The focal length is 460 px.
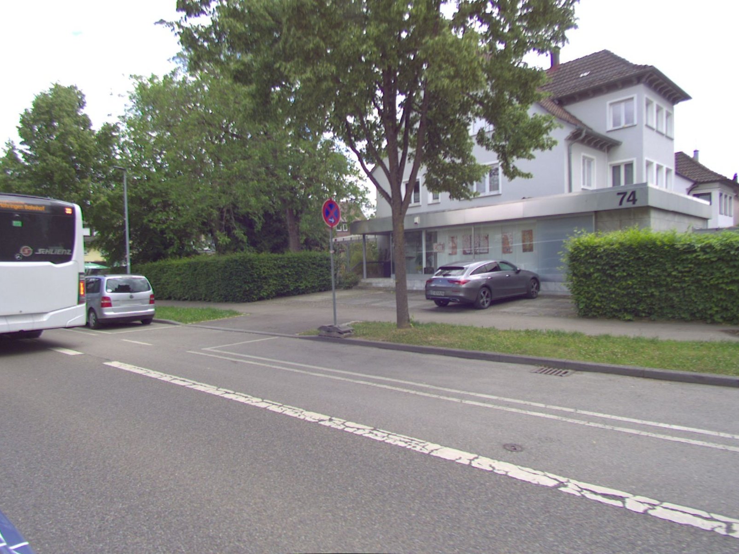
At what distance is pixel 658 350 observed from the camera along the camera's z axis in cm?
729

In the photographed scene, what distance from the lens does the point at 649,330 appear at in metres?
9.38

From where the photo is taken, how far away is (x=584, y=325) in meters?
10.2

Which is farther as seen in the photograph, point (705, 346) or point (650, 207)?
point (650, 207)

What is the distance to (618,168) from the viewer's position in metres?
21.2

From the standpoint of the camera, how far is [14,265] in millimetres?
7988

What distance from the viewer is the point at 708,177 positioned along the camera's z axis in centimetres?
3004

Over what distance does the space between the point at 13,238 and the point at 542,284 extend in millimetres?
15161

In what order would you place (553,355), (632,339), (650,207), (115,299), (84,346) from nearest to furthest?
(553,355), (632,339), (84,346), (115,299), (650,207)

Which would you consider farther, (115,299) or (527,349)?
(115,299)

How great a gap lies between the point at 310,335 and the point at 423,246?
11.6m

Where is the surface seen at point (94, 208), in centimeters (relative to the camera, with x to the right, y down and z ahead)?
(-560, -135, 913)

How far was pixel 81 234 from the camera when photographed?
29.1ft

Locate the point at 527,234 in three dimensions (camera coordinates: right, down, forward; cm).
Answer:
(594, -156, 1767)

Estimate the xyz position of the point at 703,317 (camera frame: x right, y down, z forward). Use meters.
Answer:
(7.03, 0.83, 10.10)

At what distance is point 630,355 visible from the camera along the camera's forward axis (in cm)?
703

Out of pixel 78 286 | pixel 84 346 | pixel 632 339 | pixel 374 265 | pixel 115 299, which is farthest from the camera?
pixel 374 265

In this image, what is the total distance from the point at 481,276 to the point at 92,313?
33.8 ft

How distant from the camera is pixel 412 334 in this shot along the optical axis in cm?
949

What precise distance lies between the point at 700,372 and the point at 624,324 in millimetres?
4255

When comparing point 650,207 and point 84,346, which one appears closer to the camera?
point 84,346

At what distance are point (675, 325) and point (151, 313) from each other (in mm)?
13650

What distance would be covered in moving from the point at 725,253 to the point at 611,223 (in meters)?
5.91
